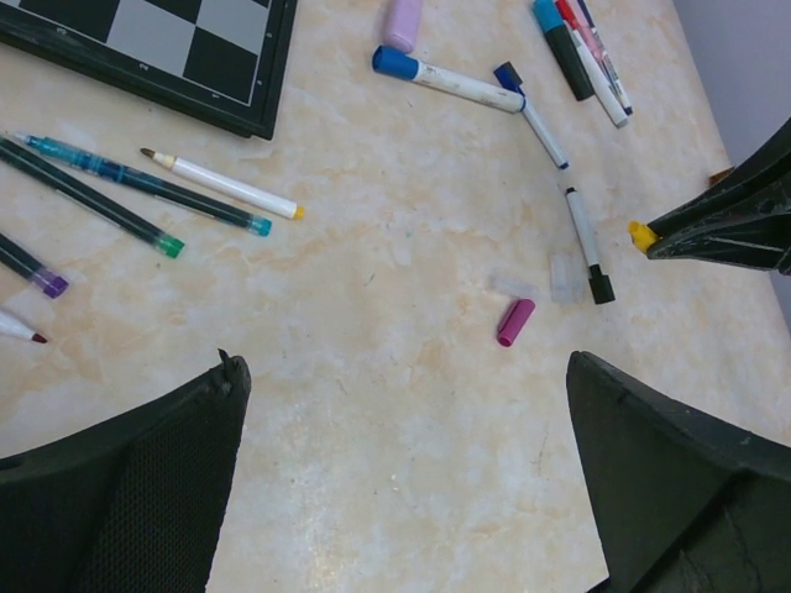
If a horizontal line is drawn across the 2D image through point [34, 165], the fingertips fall below it.
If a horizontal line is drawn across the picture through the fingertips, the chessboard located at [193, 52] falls above it.
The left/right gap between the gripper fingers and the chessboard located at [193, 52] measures 11.6 cm to the left.
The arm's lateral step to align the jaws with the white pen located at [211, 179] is 10.6 cm to the left.
